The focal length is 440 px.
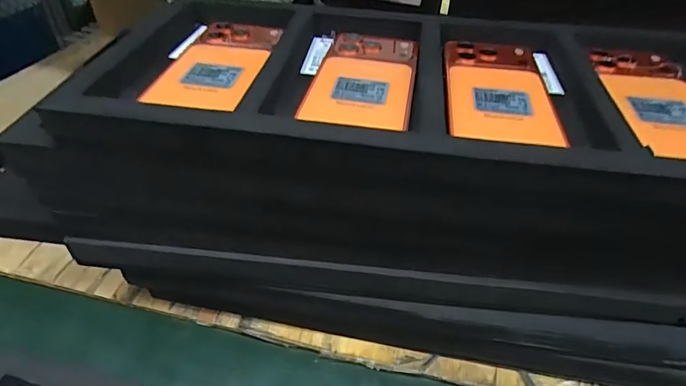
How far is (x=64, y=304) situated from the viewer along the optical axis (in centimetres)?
40.5

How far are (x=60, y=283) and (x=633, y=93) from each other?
1.721 feet

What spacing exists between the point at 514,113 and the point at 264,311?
10.65 inches

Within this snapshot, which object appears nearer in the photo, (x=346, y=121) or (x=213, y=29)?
(x=346, y=121)

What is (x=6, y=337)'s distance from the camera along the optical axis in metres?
0.368

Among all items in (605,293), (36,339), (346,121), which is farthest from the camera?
(36,339)

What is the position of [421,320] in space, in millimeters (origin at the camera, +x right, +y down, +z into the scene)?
(67, 108, 373)

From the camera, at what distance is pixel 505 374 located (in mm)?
383

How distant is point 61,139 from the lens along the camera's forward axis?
29.0 cm

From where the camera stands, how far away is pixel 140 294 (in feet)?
1.373

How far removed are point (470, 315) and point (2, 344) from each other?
38.2cm

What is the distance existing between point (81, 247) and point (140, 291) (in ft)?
0.278

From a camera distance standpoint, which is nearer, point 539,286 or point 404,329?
point 539,286

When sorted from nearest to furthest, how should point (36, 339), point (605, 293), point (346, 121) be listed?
point (346, 121) → point (605, 293) → point (36, 339)

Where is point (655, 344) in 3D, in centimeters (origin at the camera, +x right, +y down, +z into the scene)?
(23.6, 11.4, 33.3)

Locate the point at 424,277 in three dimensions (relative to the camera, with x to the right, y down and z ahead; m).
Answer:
(0.065, 0.068, 0.353)

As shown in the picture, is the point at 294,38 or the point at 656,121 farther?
the point at 294,38

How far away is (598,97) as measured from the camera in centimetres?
30.7

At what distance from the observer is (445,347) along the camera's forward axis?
1.245ft

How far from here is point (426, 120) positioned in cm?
29.7

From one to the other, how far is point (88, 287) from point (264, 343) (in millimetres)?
183

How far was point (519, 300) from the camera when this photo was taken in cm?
34.5

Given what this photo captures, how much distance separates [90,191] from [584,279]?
1.238 feet
